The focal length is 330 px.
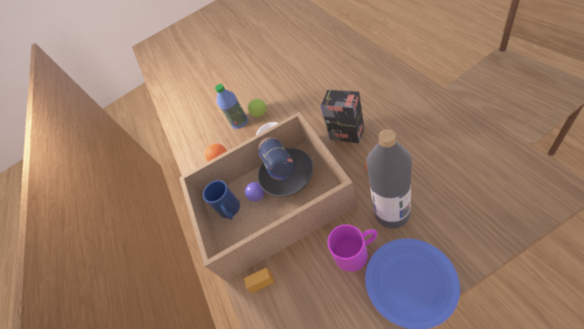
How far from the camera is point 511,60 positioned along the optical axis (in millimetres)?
1491

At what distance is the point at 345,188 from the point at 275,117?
1.546 feet

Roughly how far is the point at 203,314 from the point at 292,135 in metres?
1.069

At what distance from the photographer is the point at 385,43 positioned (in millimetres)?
2507

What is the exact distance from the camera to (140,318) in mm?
1089

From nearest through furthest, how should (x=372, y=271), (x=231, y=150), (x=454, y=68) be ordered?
(x=372, y=271) < (x=231, y=150) < (x=454, y=68)

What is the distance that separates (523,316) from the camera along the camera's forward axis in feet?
4.325

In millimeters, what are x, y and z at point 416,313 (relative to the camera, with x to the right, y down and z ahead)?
(263, 314, 694)

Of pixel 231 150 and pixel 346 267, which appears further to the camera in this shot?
pixel 231 150

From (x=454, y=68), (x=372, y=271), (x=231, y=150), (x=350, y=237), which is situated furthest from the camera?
(x=454, y=68)

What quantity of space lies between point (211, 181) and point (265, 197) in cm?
17.6

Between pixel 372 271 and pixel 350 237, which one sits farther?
pixel 350 237

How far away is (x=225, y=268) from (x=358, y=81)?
29.95 inches

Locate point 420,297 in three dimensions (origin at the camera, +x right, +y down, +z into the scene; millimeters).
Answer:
(278, 288, 713)

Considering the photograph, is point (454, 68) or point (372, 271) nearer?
point (372, 271)

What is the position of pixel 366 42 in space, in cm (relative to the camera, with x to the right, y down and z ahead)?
(28.8, -47.1, 126.8)

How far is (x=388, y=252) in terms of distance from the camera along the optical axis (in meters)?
0.775

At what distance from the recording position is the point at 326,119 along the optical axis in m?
0.962

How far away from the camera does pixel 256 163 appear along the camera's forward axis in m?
1.033

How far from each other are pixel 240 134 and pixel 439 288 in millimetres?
770

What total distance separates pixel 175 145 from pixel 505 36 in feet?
4.926

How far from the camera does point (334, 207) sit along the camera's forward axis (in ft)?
2.736

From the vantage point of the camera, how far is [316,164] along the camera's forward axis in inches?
39.17
